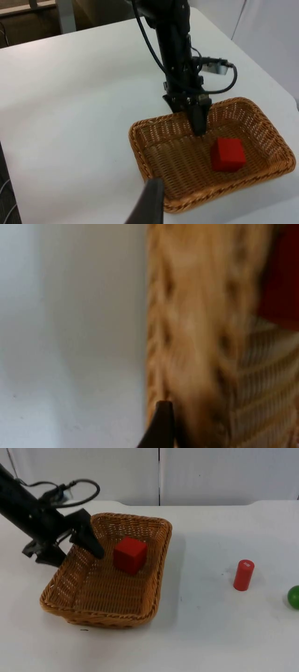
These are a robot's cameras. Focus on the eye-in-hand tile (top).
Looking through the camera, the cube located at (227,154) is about 54.0 cm away.
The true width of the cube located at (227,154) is 6.9 cm.
